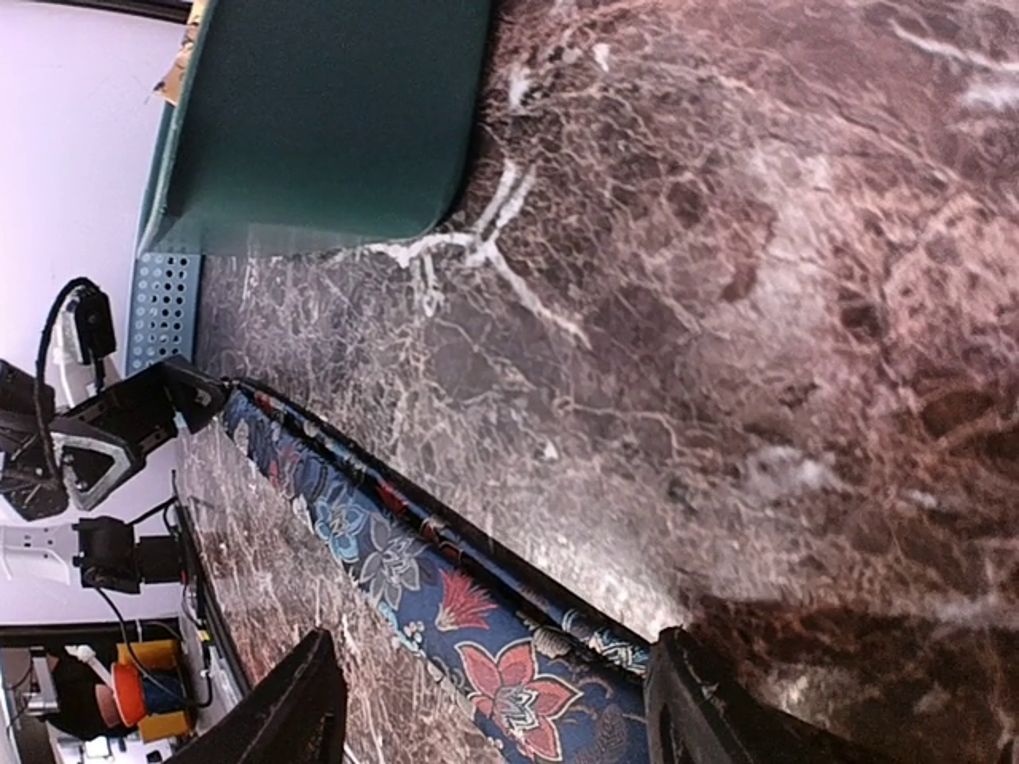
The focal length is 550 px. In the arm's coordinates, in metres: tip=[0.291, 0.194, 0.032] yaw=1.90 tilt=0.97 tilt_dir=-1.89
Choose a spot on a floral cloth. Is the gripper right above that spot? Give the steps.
Floral cloth: at (546, 672)
Where the gripper would land: (588, 625)
Gap right in the picture: about -0.009 m
Gap up in the picture: about -0.013 m
Picture right, in the arm's axes = (cos(yaw), sin(yaw)) = (cos(1.90), sin(1.90)) = (-0.323, 0.946)
Picture up, in the arm's axes = (-sin(yaw), cos(yaw)) = (-0.946, -0.323)
Move = gap right * picture right + gap up * picture up = -0.009 * (-0.323, 0.946) + (-0.013) * (-0.946, -0.323) = (0.015, -0.004) m
Goal = tip + move = (0.291, 0.194) + (0.015, -0.004) = (0.306, 0.190) m
Length of the move = sqrt(0.015^2 + (-0.004)^2) = 0.016 m
Lined up (within 0.02 m)? 0.016 < 0.02, so yes
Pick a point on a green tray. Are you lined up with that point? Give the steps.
Green tray: at (316, 136)
Where the gripper would land: (588, 625)
Gap right in the picture: about -0.039 m
Gap up in the picture: about 0.113 m
Picture right, in the arm's axes = (cos(yaw), sin(yaw)) = (cos(1.90), sin(1.90)) = (-0.323, 0.946)
Picture up, in the arm's axes = (-sin(yaw), cos(yaw)) = (-0.946, -0.323)
Move = gap right * picture right + gap up * picture up = -0.039 * (-0.323, 0.946) + 0.113 * (-0.946, -0.323) = (-0.094, -0.073) m
Goal = tip + move = (0.291, 0.194) + (-0.094, -0.073) = (0.197, 0.121) m
Length of the move = sqrt((-0.094)^2 + (-0.073)^2) = 0.119 m
Lined up (within 0.02 m)? 0.119 >= 0.02, so no
